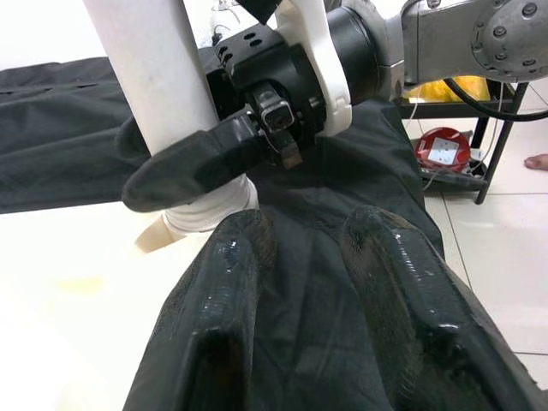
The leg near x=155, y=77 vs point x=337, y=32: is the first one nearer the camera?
Yep

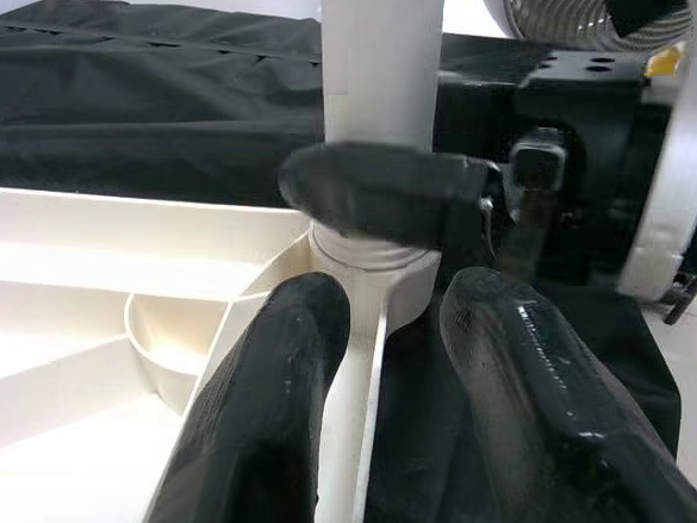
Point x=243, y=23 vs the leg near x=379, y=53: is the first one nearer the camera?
Nope

